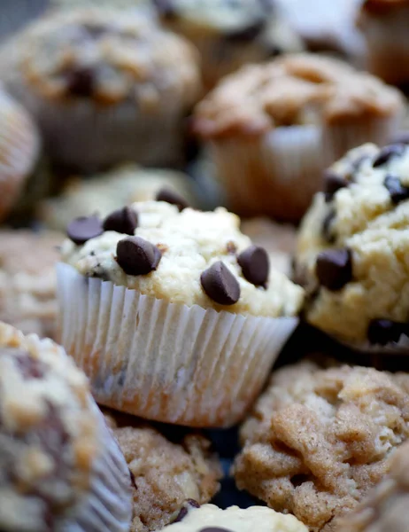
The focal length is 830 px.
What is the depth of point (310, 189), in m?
0.273
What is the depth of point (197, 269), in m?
0.193
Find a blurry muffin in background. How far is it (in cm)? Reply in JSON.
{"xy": [289, 128], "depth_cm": 26.1}
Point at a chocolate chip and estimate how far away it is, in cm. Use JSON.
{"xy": [137, 255], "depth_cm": 18.6}
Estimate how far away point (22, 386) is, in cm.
15.1
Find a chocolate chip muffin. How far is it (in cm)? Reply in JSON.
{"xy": [173, 312], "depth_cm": 18.7}
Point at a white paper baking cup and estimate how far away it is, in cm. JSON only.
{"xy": [165, 352], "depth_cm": 19.3}
